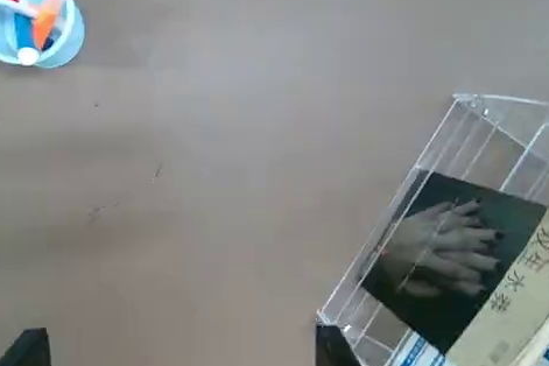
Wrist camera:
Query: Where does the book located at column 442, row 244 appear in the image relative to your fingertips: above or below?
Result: Above.
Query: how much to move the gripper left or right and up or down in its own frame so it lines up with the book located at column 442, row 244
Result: 9.9 inches to the right, 2.3 inches down.
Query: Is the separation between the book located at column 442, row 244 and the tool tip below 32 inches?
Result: Yes.
